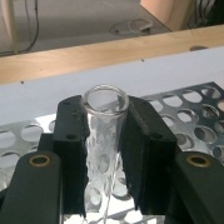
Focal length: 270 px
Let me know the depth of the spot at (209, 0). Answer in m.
The spot at (209, 0) is at a depth of 1.76 meters.
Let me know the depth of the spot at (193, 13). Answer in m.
The spot at (193, 13) is at a depth of 1.91 meters.
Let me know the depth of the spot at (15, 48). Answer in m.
The spot at (15, 48) is at a depth of 1.59 meters.
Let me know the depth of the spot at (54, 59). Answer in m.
The spot at (54, 59) is at a depth of 0.46 meters.
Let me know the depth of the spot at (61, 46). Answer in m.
The spot at (61, 46) is at a depth of 1.71 meters.
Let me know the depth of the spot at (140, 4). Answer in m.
The spot at (140, 4) is at a depth of 2.37 meters.
